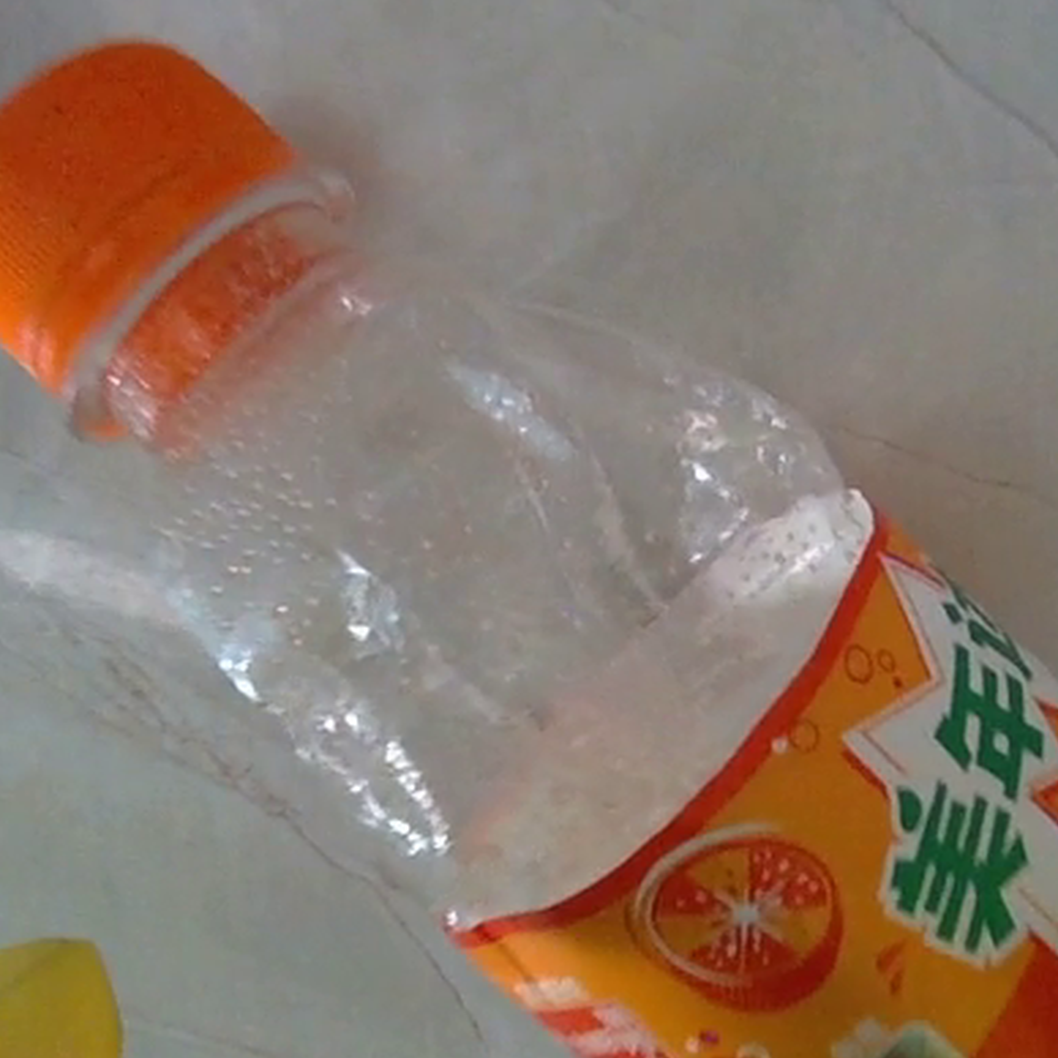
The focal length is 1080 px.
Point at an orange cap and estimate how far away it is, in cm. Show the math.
Location: (80, 186)
Edges: (5, 101), (160, 262)
Apparent size = √((160 - 5)² + (262 - 101)²) = 223 px
Physical size ≈ 1.8 cm
Depth = focal length · physical size / apparent size = 1080 · 1.8 / 223 = 8.7 cm
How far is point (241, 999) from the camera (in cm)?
14.4
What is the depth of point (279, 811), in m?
0.134
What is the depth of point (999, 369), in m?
0.115
